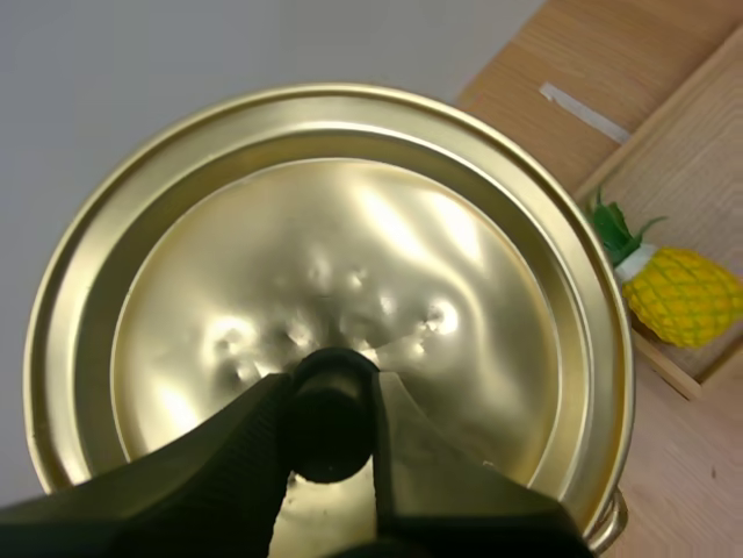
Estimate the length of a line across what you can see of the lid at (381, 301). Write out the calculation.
Physical size: about 16.3 cm
Opposite edges: (45, 274), (625, 321)
Size in pixels = sqrt((625 - 45)^2 + (321 - 274)^2) = 582 px
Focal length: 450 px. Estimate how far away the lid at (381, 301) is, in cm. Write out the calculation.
Depth = focal length * physical size / size in pixels = 450 * 16.3 / 582 = 12.6 cm
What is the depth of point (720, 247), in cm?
34.8
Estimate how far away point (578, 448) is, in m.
0.131
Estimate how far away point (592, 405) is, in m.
0.130
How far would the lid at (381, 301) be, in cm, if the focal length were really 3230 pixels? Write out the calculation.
Depth = focal length * physical size / size in pixels = 3230 * 16.3 / 582 = 90.5 cm
